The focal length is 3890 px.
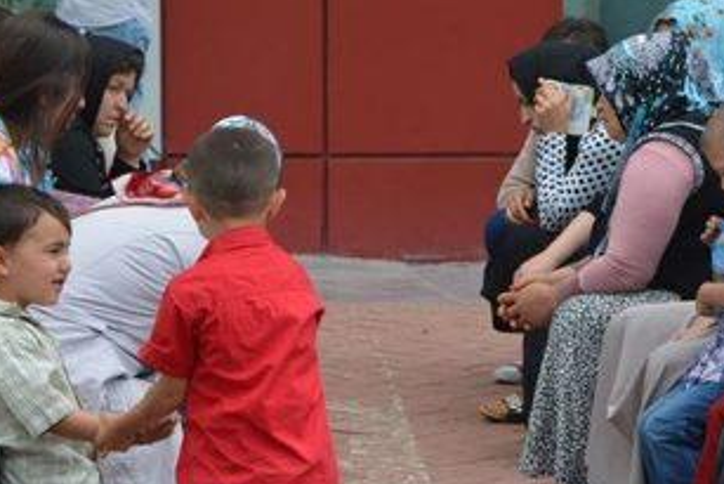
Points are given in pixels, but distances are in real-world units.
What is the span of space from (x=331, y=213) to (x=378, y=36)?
83cm

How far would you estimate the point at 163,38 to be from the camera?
17.5 metres

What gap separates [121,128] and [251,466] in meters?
3.24

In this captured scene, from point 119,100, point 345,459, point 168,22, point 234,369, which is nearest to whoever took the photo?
point 234,369

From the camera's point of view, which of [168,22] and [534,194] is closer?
[534,194]

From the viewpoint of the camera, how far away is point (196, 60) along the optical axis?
57.5 ft

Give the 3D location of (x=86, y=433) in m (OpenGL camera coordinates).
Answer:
(-0.54, -0.38, -7.65)

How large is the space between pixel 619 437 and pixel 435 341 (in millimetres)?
4678

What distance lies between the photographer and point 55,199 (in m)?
8.15

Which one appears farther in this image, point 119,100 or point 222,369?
point 119,100

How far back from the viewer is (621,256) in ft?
35.7

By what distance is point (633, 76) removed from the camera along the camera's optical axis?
11.1 metres

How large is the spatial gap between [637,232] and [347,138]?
22.7ft

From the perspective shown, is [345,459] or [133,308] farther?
[345,459]

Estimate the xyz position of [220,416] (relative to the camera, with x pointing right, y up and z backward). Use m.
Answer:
(-0.28, -0.35, -7.70)

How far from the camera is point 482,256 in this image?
58.2 feet

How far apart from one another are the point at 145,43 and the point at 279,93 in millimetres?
3009

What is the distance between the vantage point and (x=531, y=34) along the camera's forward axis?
17608 millimetres

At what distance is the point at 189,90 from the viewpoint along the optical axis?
57.6 ft

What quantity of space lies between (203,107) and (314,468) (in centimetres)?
988

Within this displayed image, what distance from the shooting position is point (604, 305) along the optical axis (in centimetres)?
1096

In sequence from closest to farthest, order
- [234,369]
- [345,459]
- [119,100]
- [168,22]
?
[234,369] → [119,100] → [345,459] → [168,22]

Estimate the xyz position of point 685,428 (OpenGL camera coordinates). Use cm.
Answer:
(81, -47, -979)
